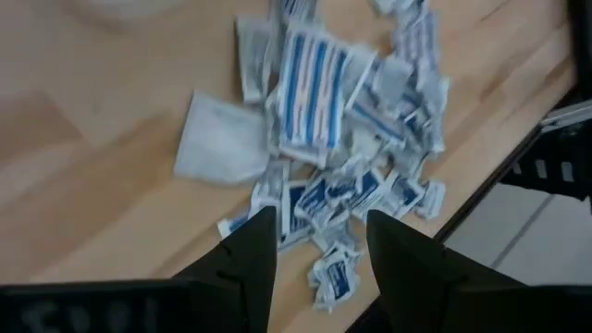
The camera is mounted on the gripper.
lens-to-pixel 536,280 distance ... 205.2 centimetres
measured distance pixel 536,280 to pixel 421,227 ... 239.2 centimetres
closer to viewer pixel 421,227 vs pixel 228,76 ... pixel 228,76
